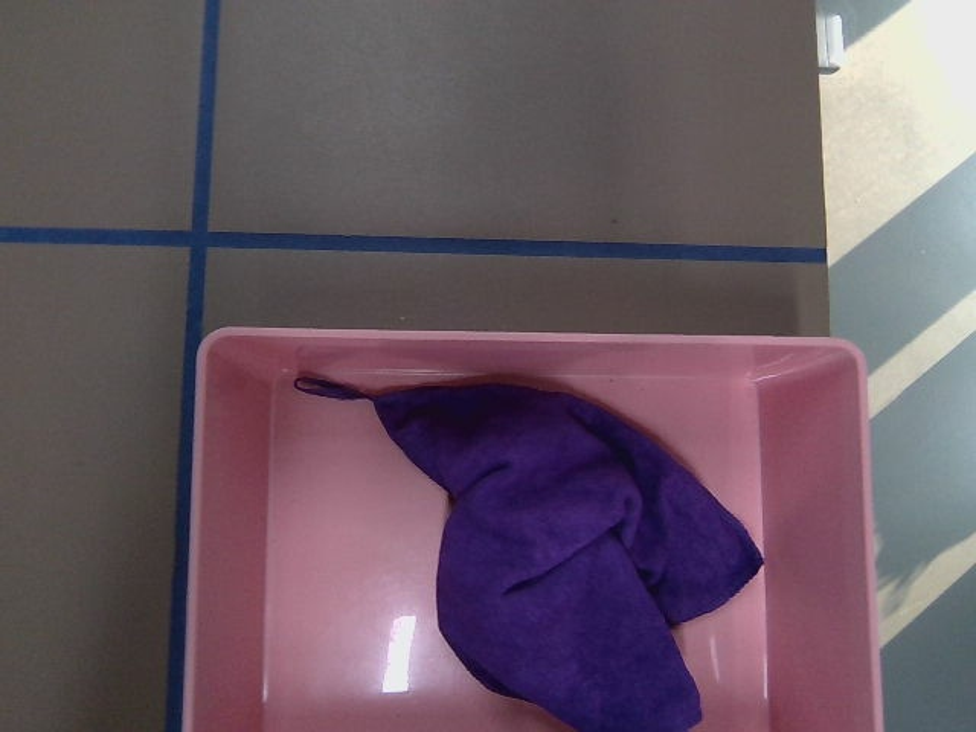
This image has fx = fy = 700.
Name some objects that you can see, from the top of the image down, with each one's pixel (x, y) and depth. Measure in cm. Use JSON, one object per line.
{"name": "pink plastic bin", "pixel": [316, 540], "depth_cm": 42.1}
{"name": "purple cloth", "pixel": [572, 546], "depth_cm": 38.2}

